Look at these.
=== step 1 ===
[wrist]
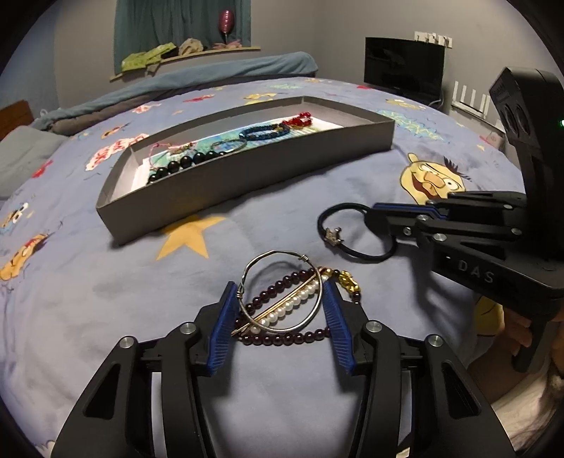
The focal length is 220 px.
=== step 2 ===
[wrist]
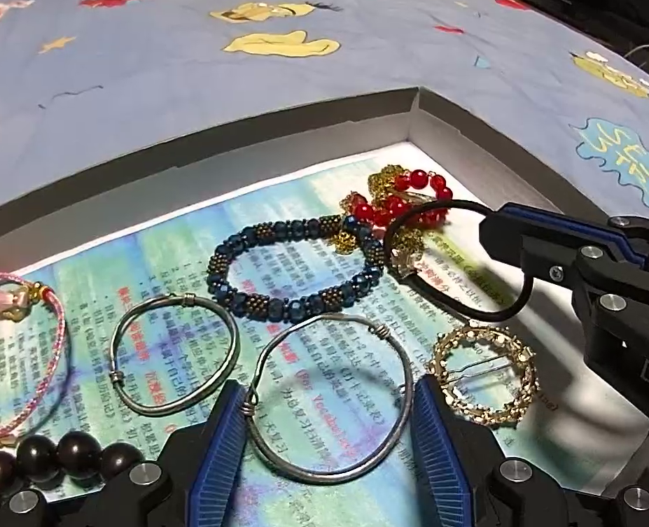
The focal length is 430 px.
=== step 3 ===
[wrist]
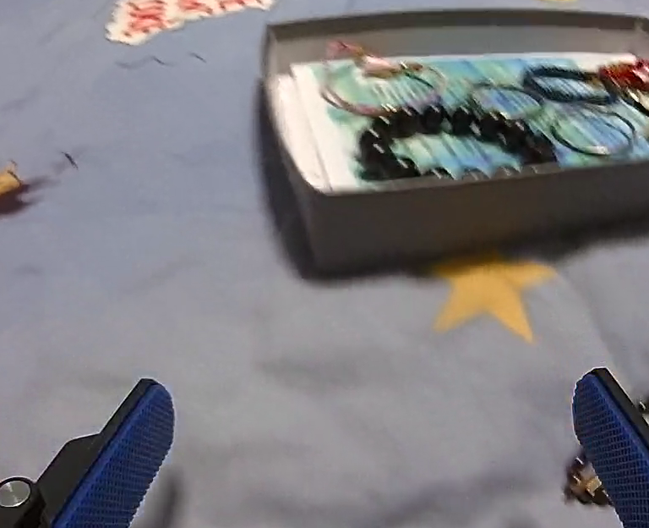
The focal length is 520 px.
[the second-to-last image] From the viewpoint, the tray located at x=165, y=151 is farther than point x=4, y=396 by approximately 5.1 centimetres.
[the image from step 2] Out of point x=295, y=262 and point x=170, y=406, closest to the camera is point x=170, y=406.
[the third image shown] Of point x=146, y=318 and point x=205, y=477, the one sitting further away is point x=146, y=318.
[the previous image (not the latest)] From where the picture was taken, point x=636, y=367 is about 7.6 centimetres away.
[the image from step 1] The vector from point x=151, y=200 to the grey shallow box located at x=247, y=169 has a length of 7.1 centimetres.
